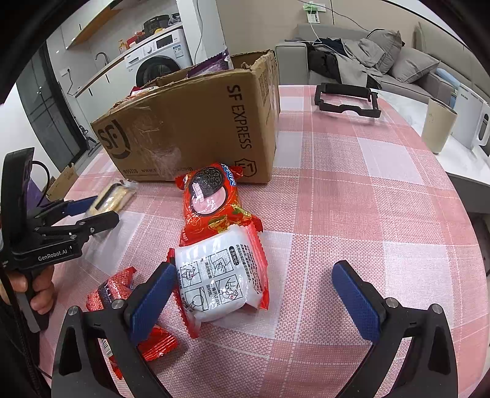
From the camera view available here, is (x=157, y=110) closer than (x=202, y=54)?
Yes

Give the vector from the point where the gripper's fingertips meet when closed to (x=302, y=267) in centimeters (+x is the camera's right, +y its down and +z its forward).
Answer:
(3.7, 0.7, 0.8)

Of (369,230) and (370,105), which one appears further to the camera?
(370,105)

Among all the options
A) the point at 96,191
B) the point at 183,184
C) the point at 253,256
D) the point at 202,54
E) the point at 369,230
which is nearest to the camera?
the point at 253,256

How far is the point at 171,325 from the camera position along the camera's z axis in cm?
12.0

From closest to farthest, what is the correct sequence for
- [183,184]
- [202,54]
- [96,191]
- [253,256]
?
[253,256], [183,184], [96,191], [202,54]

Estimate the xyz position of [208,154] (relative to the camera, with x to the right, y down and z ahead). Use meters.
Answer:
(-0.044, -0.054, 0.170)

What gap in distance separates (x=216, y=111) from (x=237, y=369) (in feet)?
0.63

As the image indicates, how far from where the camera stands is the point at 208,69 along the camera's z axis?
14.2cm

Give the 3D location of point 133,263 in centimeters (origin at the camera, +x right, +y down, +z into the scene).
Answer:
(-12.3, 5.3, 15.9)

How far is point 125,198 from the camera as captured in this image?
0.726 ft

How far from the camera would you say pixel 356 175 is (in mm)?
186

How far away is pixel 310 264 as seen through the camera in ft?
0.45

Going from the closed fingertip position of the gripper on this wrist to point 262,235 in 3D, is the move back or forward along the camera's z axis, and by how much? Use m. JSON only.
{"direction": "forward", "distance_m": 0.030}

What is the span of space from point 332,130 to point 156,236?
0.903 ft

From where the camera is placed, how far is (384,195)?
165mm

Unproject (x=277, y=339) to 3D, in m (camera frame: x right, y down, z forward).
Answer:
(0.017, 0.088, 0.108)

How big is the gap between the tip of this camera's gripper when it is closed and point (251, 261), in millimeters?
16

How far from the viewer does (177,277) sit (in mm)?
111

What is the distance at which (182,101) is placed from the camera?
0.412ft

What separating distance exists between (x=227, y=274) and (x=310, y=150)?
18.5 cm

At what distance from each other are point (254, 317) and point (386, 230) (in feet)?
0.45

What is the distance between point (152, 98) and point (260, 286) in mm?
173

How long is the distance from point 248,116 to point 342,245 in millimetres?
128

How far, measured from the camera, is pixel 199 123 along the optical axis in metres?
0.14

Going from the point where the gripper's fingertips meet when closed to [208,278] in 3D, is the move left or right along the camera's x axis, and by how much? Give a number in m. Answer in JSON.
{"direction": "left", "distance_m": 0.028}

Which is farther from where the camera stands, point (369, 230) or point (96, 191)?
point (96, 191)
